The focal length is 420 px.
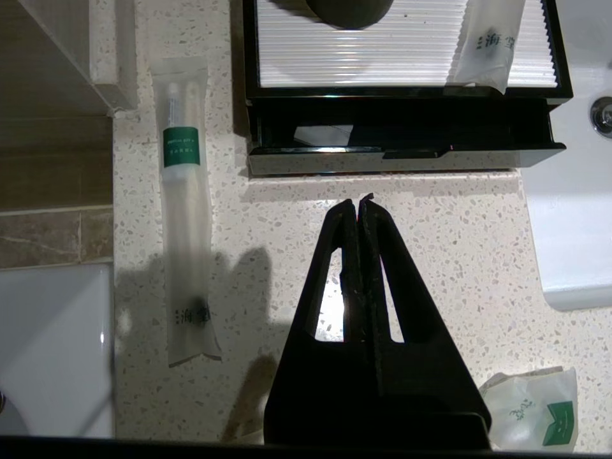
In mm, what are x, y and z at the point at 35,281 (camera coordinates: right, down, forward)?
(-325, 62, 503)

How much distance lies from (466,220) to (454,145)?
0.074m

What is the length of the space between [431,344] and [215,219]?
240mm

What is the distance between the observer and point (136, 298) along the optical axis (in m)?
0.286

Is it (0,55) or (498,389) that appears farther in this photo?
(498,389)

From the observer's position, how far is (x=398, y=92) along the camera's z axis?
0.843 feet

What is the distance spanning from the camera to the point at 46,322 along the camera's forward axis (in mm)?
493

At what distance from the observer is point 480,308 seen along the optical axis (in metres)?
0.304

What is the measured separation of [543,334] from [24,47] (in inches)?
15.04

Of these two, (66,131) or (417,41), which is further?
(66,131)

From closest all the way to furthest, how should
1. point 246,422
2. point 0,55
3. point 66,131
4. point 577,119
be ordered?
point 0,55 → point 246,422 → point 66,131 → point 577,119

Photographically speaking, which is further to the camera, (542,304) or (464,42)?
(542,304)

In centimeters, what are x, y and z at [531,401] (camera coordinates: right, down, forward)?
(15.1, 11.5, 26.7)

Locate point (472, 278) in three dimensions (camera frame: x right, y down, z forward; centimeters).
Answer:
(12.6, 3.7, 30.8)

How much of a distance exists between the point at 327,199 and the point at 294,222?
0.031 metres

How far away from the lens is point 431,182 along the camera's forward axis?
0.321m

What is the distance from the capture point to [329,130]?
30.3cm

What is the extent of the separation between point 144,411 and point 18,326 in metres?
0.316

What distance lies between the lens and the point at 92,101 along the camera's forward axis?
0.945 ft

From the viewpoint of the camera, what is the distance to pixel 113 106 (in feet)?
0.989

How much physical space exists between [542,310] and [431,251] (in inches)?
3.83

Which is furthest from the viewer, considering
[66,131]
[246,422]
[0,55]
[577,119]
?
[577,119]

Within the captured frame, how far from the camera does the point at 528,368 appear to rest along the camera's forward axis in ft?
0.980
